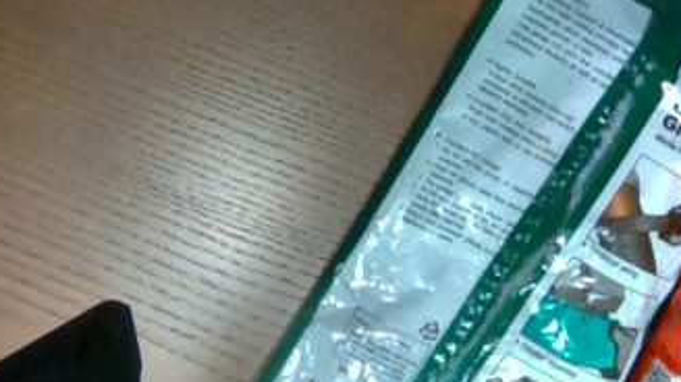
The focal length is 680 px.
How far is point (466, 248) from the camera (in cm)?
26.5
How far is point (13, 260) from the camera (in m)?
0.272
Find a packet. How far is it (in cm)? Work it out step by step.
Location: (655, 40)
Endpoints: (401, 147), (652, 310)
Apparent size = √((652 − 401)² + (310 − 147)²) = 299 px
Physical size ≈ 11.9 cm
Depth = focal length × physical size / apparent size = 680 × 11.9 / 299 = 27.1 cm
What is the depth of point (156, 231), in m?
0.271
